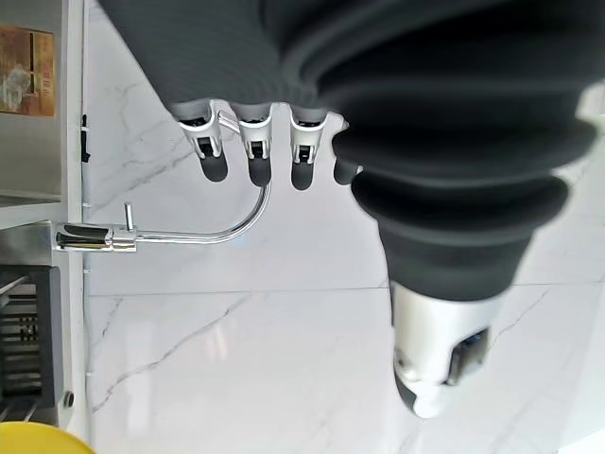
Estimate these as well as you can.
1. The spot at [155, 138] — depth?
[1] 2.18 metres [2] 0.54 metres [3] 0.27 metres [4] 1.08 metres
[2]
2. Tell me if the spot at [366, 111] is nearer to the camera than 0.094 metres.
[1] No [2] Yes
[2]
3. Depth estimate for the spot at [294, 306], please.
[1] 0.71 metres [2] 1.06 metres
[1]
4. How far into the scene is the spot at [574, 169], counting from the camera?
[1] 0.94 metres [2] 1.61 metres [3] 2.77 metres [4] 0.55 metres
[1]
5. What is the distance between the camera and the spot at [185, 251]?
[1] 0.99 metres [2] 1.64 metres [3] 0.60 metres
[3]
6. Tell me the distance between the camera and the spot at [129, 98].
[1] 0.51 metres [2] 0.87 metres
[1]
